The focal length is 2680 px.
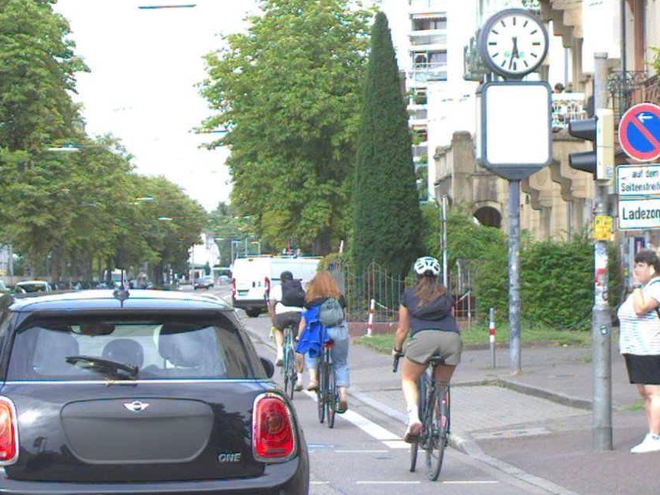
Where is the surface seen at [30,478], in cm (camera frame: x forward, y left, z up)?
(1164, 130, -100)

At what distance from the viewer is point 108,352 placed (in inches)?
462

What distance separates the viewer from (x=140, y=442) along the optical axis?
11728 millimetres

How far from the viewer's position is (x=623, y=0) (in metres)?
61.6

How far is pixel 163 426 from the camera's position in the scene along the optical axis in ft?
38.5

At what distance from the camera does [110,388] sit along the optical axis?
11841mm

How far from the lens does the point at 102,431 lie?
37.9ft

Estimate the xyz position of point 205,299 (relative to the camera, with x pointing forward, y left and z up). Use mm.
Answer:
(12389, 575, -239)

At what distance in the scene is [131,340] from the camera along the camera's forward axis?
14.4 metres

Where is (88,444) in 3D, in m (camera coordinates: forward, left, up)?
(11.74, 1.06, -0.86)

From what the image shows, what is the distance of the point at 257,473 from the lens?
11.9 metres

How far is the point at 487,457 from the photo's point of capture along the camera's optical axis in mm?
23488

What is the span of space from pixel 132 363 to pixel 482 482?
8.54 m

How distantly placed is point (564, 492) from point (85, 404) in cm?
809

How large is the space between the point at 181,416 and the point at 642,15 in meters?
46.9
